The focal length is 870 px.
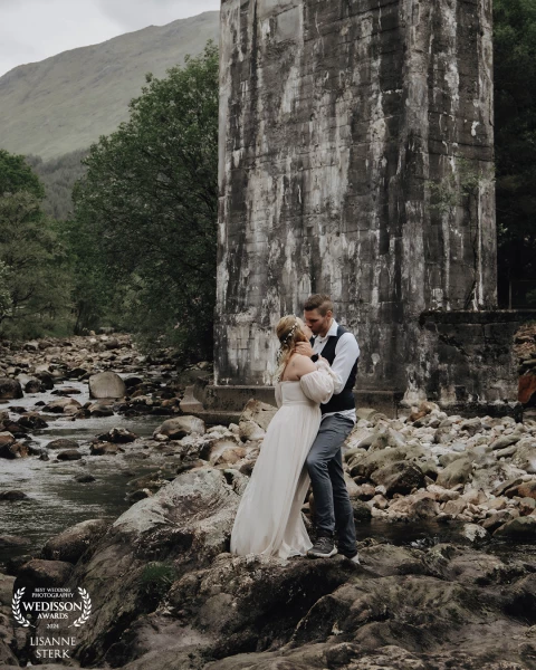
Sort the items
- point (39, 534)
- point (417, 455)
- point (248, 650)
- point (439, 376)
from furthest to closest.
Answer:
point (439, 376) > point (417, 455) > point (39, 534) > point (248, 650)

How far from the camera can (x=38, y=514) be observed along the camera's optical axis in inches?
416

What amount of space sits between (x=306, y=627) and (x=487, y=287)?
1239cm

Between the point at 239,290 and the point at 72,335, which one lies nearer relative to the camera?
the point at 239,290

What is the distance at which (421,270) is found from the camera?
15.9 metres

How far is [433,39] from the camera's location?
16.0 metres

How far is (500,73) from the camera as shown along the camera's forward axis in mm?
26875

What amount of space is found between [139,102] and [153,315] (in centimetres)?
691

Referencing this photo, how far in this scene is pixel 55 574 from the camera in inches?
273

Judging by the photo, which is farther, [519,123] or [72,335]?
[72,335]

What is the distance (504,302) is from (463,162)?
13637 millimetres

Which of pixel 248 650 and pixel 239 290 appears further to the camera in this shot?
pixel 239 290

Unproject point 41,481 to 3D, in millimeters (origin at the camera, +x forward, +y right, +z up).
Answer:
(12820, -3326, -2160)

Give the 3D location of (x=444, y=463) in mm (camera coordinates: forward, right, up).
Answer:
(11766, 2389, -1741)

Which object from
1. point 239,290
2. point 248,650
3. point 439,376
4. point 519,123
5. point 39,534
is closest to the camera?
point 248,650

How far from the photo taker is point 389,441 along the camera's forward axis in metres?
12.9

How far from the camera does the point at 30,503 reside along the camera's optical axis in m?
11.3

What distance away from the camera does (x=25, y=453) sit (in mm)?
15367

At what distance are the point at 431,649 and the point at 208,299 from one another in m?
22.4

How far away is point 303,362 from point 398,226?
10.5 m

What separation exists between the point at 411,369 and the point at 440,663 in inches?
458

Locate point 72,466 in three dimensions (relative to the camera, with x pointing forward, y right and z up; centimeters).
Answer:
(1433, -322, -216)

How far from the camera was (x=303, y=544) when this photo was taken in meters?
6.10
